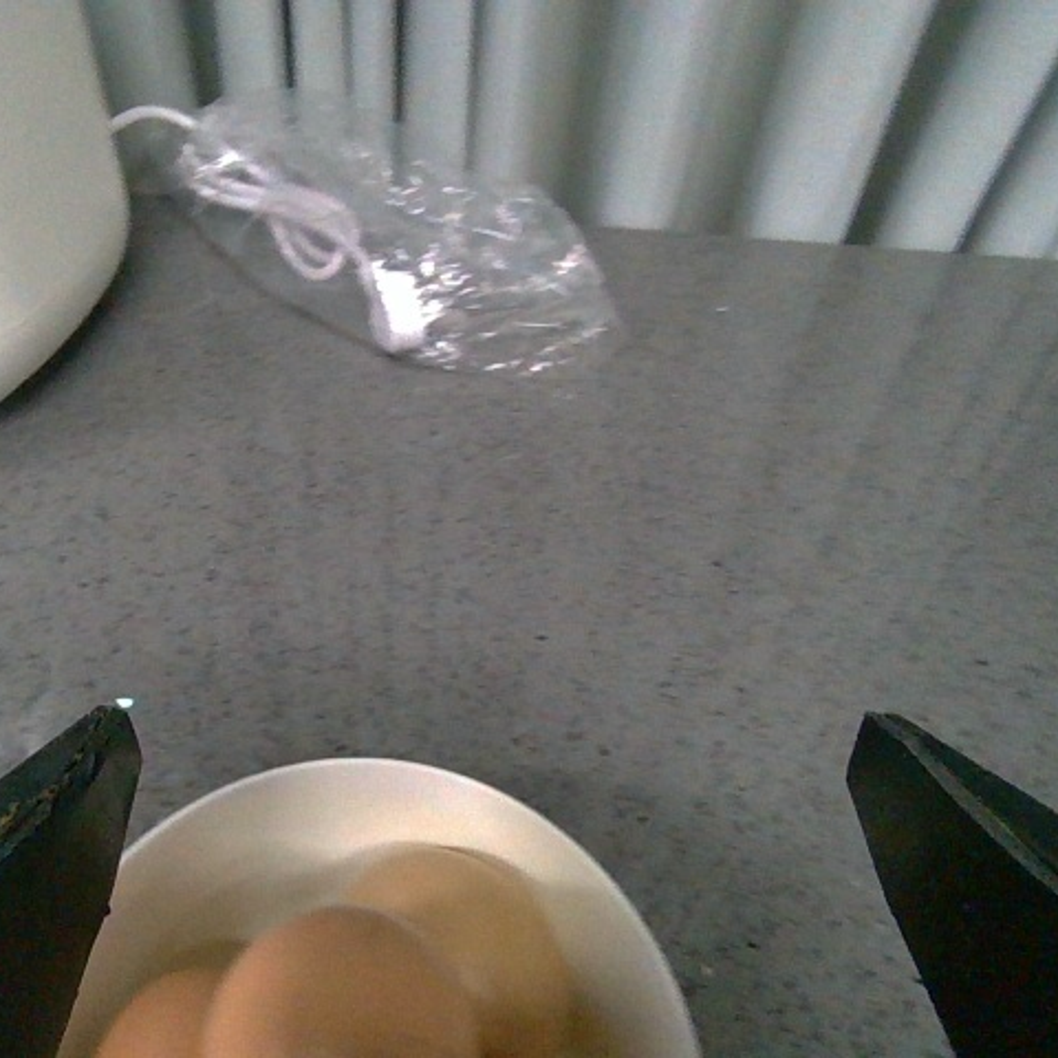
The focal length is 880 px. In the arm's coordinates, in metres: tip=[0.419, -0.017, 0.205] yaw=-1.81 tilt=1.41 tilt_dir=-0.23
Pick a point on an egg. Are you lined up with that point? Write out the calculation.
Egg: at (338, 986)
Spot straight below the gripper: below the image
Offset right in the image ≈ -0.017 m
Offset up in the image ≈ -0.009 m (measured in the arm's xy plane; from this camera angle, the point appears above the landing spot)
Image right, in the arm's axes = (cos(yaw), sin(yaw)) = (cos(-1.81), sin(-1.81)) = (-0.237, -0.972)
Image up, in the arm's axes = (-sin(yaw), cos(yaw)) = (0.972, -0.237)
Move = offset right × image right + offset up × image up = -0.017 × (-0.237, -0.972) + (-0.009) × (0.972, -0.237) = (-0.005, 0.019) m
Goal = tip + move = (0.419, -0.017) + (-0.005, 0.019) = (0.414, 0.002) m
Length of the move = √((-0.005)² + 0.019²) = 0.01965 m
Lined up (within 0.02 m)? 0.01965 < 0.02, so yes
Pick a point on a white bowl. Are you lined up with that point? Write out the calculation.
White bowl: at (364, 799)
Spot straight below the gripper: below the image
Offset right in the image ≈ -0.017 m
Offset up in the image ≈ 0.044 m
Image right, in the arm's axes = (cos(yaw), sin(yaw)) = (cos(-1.81), sin(-1.81)) = (-0.237, -0.972)
Image up, in the arm's axes = (-sin(yaw), cos(yaw)) = (0.972, -0.237)
Move = offset right × image right + offset up × image up = -0.017 × (-0.237, -0.972) + 0.044 × (0.972, -0.237) = (0.047, 0.006) m
Goal = tip + move = (0.419, -0.017) + (0.047, 0.006) = (0.466, -0.011) m
Length of the move = √(0.047² + 0.006²) = 0.047 m
Lined up (within 0.02 m)? 0.047 ≥ 0.02, so no
